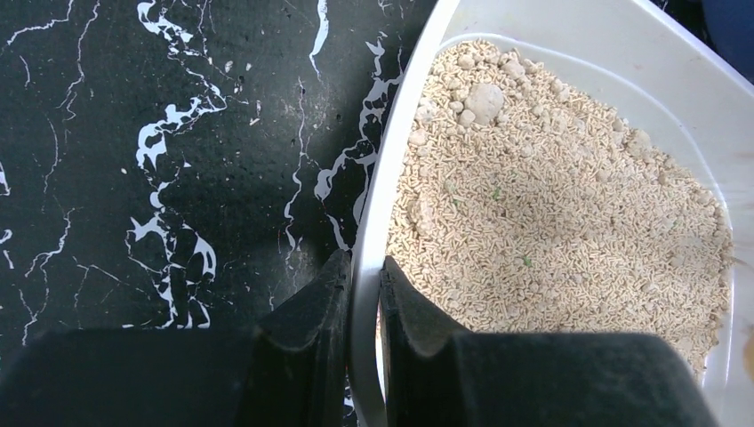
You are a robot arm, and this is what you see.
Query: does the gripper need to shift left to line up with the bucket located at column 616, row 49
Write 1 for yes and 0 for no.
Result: 0
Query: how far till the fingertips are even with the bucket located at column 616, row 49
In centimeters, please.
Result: 15.8 centimetres
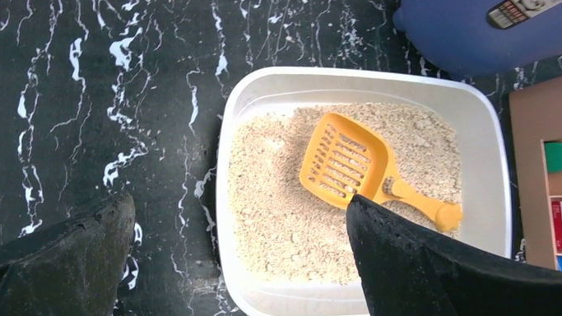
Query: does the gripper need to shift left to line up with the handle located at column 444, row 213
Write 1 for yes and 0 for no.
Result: 0
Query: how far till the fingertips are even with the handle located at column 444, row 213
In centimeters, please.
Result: 15.5 centimetres
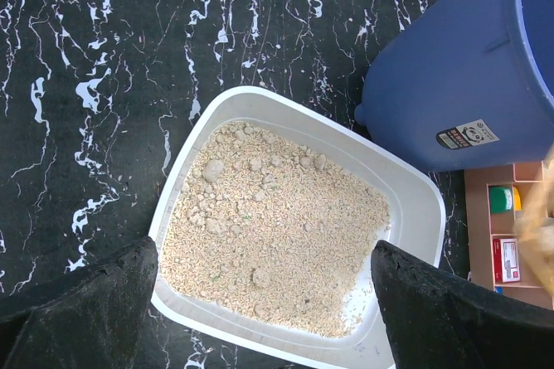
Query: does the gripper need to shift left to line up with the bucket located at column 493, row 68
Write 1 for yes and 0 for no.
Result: 0
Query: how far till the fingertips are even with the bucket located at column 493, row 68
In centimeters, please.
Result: 20.5 centimetres
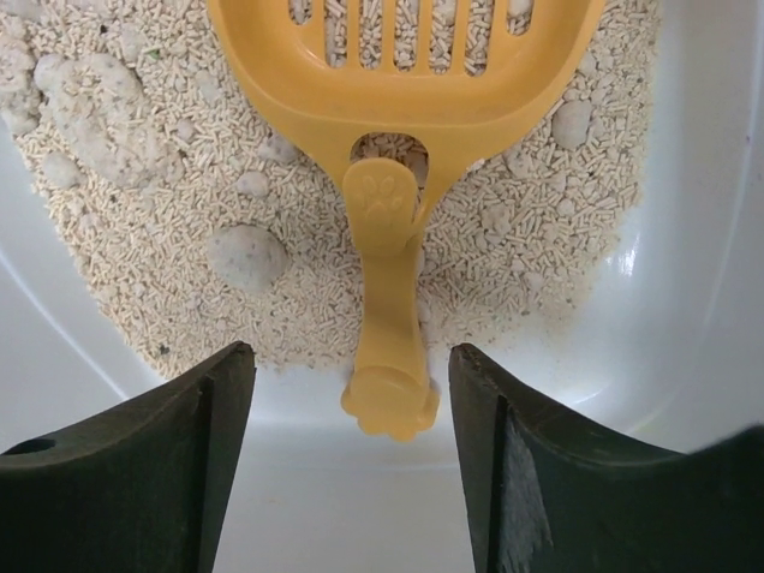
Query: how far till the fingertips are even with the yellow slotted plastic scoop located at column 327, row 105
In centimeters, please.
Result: 5.8 centimetres
